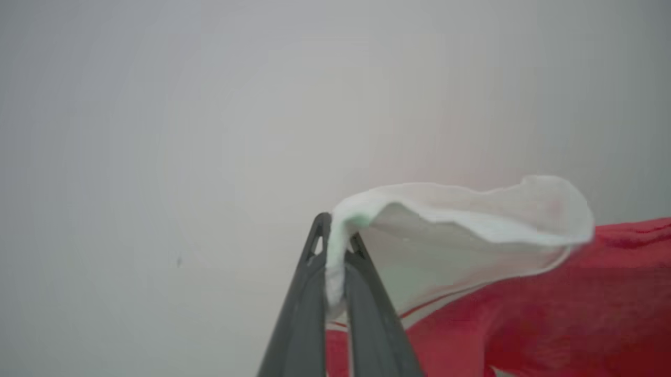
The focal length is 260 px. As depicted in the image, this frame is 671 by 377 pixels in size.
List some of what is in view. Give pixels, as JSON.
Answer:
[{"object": "garment", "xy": [550, 314]}]

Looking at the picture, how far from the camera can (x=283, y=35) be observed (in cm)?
28.4

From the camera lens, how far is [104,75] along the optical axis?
0.271 m

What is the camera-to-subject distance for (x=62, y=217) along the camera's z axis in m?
0.269

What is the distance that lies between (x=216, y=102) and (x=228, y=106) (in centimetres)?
1.4

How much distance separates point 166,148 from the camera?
0.909 feet

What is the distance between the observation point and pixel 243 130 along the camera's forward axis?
0.288 metres

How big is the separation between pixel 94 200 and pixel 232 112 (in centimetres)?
17.8

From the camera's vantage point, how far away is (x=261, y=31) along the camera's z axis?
28.3cm

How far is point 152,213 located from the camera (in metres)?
0.279

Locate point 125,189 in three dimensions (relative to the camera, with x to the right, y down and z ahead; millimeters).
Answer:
(-228, 9, 273)

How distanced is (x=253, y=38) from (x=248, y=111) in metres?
0.081

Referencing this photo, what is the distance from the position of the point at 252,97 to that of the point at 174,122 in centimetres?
8.9

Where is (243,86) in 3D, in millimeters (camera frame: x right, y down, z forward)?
(-101, -106, 285)

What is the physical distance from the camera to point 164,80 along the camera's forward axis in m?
0.277
